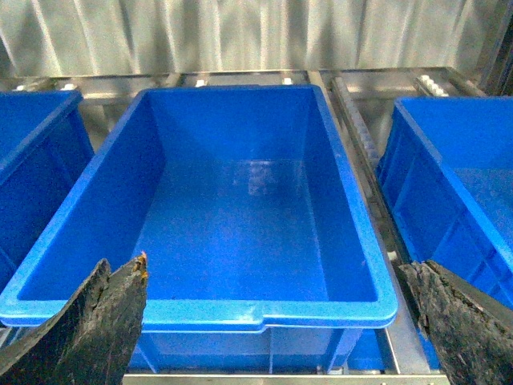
**Question:** Range to the box at (241, 308), in millimetres? Number only.
**Answer:** 269

**Question:** Which of point (16, 245) and point (158, 161) is at the front, depth-wise?
**Answer:** point (16, 245)

**Question:** What's the distance between point (477, 305) and the box at (241, 308), in millimetres? Number only.
**Answer:** 216

**Question:** Report the depth value at point (266, 169). Report lengths in millimetres. Number only.
**Answer:** 730

**Question:** Which one is closer up, point (432, 249) or point (477, 305)?
**Answer:** point (477, 305)

**Question:** How far is point (21, 169) from me, looking through this camera, in millimetres? Number only.
**Answer:** 488

**Question:** In three-dimensional space, how far apart are point (266, 169) and point (432, 249), in millimetres? Number only.
**Answer:** 384

**Question:** Point (16, 245) and point (158, 161): distance, in millimetres? Number only.
**Answer:** 299

